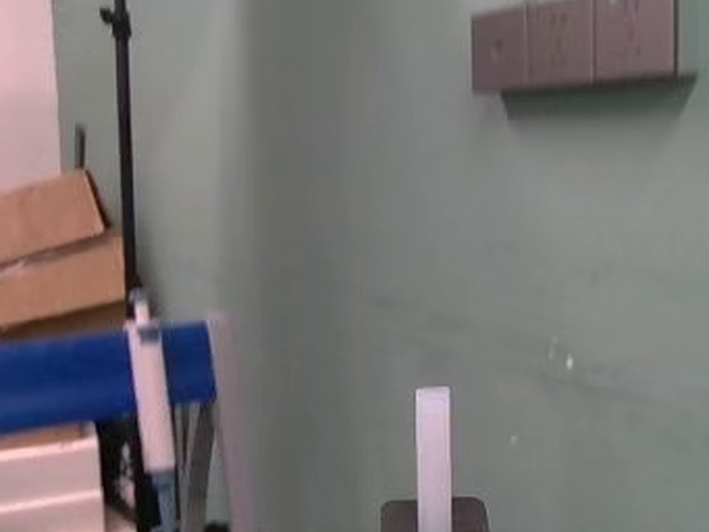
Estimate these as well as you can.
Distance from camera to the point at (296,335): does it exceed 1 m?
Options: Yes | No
Yes
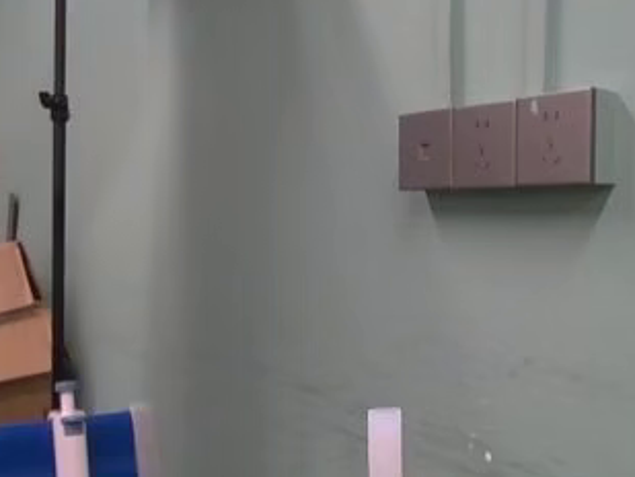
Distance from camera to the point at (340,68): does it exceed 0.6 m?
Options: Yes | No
Yes
